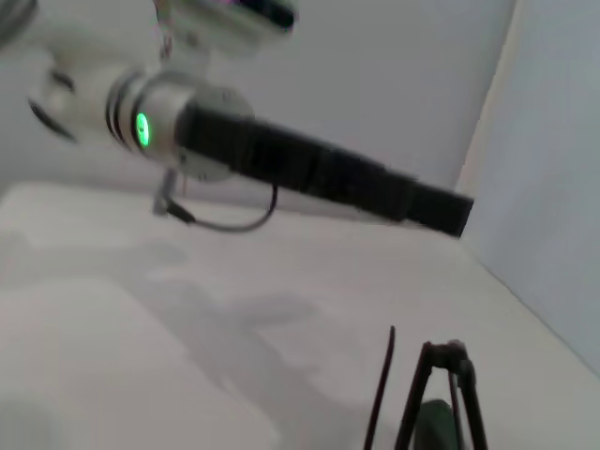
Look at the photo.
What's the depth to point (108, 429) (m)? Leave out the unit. 0.343
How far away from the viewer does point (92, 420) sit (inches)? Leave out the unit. 13.7
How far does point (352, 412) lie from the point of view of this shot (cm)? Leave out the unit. 41.2
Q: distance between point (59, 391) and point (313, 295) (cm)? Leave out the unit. 25.6
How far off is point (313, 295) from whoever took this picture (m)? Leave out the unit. 0.556
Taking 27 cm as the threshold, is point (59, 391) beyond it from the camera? yes
